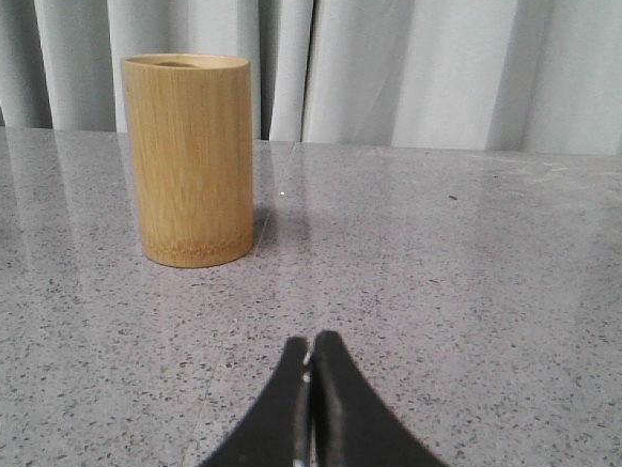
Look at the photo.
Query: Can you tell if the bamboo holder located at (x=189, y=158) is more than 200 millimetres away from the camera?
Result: yes
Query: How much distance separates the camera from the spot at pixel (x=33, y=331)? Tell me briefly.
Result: 280 millimetres, roughly.
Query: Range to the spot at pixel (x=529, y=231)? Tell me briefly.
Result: Looks like 434 millimetres.
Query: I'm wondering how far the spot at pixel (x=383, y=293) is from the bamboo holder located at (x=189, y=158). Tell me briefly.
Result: That's roughly 145 millimetres.
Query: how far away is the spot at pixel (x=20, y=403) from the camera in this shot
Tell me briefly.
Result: Somewhere near 231 millimetres.
